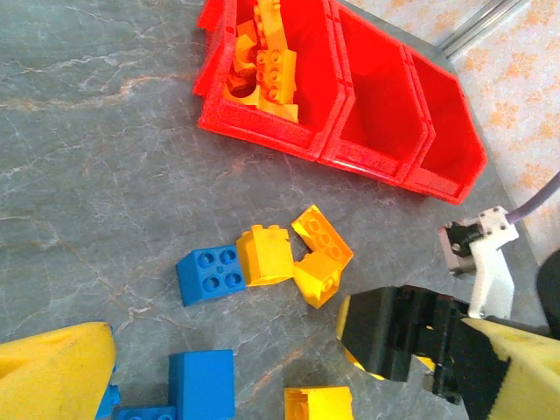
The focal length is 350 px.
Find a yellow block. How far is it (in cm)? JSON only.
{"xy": [311, 225], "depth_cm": 32.9}
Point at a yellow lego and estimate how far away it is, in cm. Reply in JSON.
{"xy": [321, 402], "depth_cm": 23.9}
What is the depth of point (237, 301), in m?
0.27
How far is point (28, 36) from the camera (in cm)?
25.8
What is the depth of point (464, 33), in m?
0.73
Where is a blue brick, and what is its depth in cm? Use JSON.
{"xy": [201, 375], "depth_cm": 20.3}
